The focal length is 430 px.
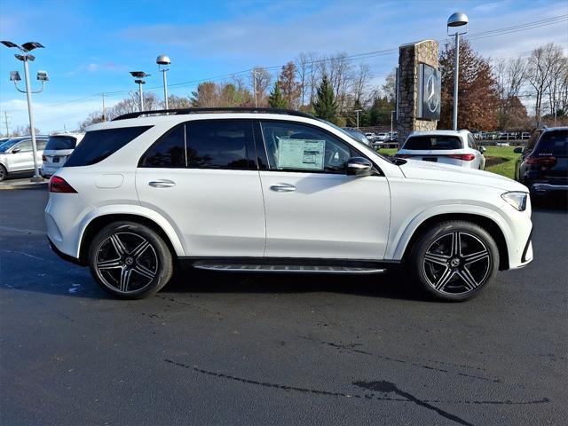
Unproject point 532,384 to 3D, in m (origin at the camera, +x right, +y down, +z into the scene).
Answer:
(1.61, 1.11, 2.80)

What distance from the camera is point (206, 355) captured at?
3.23m

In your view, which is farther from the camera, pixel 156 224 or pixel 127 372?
pixel 156 224

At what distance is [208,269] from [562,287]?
3.66 m

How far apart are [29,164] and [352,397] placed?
18847mm

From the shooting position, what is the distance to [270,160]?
13.6 feet

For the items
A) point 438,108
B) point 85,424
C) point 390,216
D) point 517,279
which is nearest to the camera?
point 85,424

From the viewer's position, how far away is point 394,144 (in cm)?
4272

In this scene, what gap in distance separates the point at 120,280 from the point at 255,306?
4.55 ft

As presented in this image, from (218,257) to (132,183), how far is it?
1.09 meters

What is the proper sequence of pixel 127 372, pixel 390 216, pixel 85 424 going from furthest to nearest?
pixel 390 216
pixel 127 372
pixel 85 424

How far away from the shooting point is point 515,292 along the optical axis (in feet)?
14.5

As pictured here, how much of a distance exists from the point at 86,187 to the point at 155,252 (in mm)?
911

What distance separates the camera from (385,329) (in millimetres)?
3621

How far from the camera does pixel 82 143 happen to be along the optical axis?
448cm

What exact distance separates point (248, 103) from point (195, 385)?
77006mm

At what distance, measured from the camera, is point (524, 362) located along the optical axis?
3082mm

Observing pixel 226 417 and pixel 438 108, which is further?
pixel 438 108

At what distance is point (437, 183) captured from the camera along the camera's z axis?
3996mm

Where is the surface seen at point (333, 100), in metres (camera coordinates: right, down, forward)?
(7.90, -18.00, 69.31)

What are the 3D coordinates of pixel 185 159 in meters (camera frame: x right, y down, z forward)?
(-0.97, -0.52, 4.22)

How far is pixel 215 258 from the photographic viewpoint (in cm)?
425
